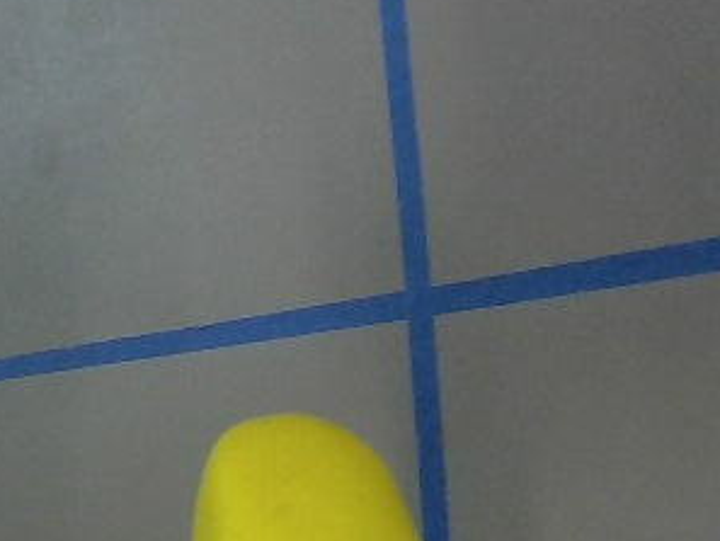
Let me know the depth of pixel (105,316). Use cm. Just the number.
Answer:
46.3
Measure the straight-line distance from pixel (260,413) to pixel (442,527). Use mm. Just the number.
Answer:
85
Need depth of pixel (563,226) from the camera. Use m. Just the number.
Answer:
0.362
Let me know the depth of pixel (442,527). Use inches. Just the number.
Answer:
14.5
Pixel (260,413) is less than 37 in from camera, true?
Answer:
yep
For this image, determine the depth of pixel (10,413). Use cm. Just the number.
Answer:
48.7
